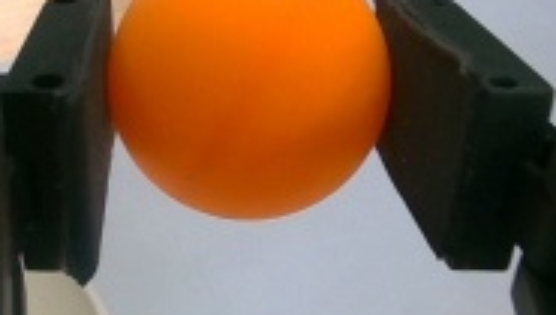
The Euclidean distance from pixel (512, 7) to the held ball at pixel (247, 76) measures 0.48 m.
In camera coordinates, the held ball at pixel (247, 76) has a depth of 0.09 m.
The range from the camera to pixel (202, 181) is 0.10 m.
Pixel (166, 115) sits 0.10 m from the camera.
The range offset of pixel (512, 7) beyond pixel (461, 235) is 0.43 m.
Depth comparison of pixel (347, 313) and pixel (118, 7): the farther is pixel (118, 7).
